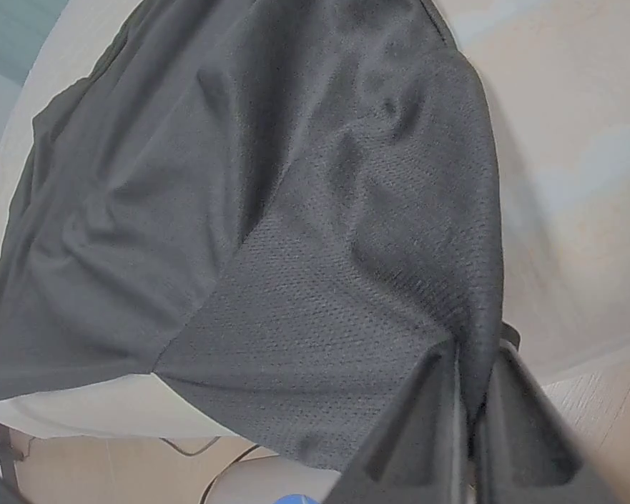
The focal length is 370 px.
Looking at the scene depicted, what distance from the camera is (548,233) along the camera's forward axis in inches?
3.77

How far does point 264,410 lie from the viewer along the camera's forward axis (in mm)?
144

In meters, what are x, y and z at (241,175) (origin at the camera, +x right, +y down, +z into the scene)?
(-0.031, -0.030, 0.158)

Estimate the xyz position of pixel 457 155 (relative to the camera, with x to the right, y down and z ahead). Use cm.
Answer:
(4.1, -2.8, 10.1)

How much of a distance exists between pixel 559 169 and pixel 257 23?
0.15 m

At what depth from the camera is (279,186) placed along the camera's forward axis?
0.507 ft

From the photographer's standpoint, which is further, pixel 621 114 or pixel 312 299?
pixel 312 299

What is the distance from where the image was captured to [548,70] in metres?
0.10

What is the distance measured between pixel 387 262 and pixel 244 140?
85 mm

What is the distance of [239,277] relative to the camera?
153 millimetres

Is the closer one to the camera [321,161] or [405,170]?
[405,170]

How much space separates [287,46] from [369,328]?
0.422 feet

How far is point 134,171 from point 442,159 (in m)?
0.19

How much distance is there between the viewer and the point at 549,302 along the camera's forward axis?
0.333ft

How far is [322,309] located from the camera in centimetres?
12.6

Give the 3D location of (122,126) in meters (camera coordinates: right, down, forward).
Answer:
(-0.152, -0.085, 0.277)

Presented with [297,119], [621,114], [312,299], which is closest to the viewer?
[621,114]

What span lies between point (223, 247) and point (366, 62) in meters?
0.09

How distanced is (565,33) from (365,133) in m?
0.08

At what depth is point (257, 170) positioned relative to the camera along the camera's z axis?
0.521 ft

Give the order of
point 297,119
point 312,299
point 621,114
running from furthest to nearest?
point 297,119
point 312,299
point 621,114

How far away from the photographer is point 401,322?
0.353 feet

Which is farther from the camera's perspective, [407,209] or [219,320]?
[219,320]
